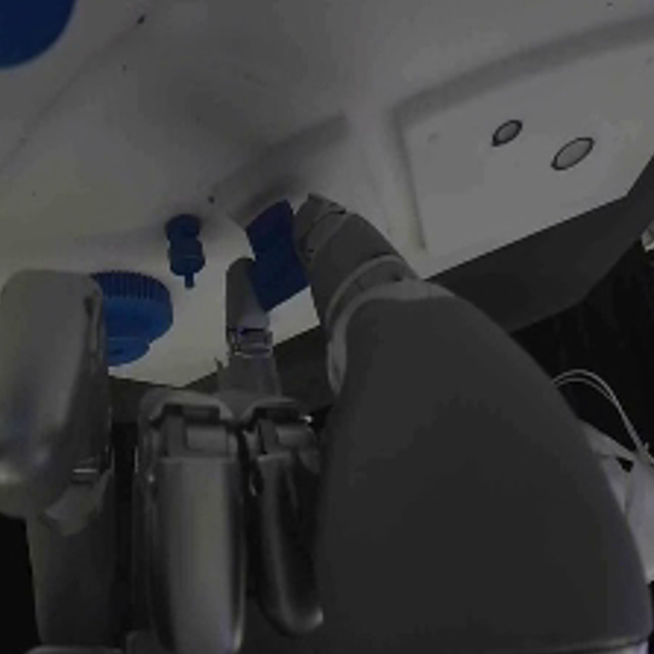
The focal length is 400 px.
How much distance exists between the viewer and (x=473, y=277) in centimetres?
31.1

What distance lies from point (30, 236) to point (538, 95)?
189 millimetres

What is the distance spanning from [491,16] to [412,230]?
10.9 centimetres

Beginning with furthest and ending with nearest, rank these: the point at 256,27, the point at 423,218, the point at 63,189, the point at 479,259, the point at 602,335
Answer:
1. the point at 602,335
2. the point at 479,259
3. the point at 423,218
4. the point at 63,189
5. the point at 256,27

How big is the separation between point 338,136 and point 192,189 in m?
0.05

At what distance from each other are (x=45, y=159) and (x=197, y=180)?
0.05 m

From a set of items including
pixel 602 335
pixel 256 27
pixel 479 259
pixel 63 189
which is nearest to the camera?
pixel 256 27

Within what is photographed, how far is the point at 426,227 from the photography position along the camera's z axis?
196 millimetres

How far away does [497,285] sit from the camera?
13.94 inches

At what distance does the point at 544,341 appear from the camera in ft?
4.01

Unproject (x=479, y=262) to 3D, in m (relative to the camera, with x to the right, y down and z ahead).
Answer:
(0.115, -0.040, 0.283)

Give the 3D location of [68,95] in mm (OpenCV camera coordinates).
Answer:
(-67, -49, 84)

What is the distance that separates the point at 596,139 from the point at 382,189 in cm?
10.8

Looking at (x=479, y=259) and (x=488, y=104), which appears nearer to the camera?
(x=488, y=104)

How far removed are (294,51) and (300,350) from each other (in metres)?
0.27

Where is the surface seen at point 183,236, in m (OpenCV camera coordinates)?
(-0.055, -0.028, 0.144)

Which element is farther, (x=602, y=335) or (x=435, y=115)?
(x=602, y=335)

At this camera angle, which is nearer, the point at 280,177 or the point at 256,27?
the point at 256,27

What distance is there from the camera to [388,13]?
0.10 m

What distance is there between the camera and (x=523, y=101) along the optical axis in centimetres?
12.5

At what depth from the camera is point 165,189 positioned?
129mm

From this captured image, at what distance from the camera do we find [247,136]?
0.12 m

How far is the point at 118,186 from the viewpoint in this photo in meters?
0.12
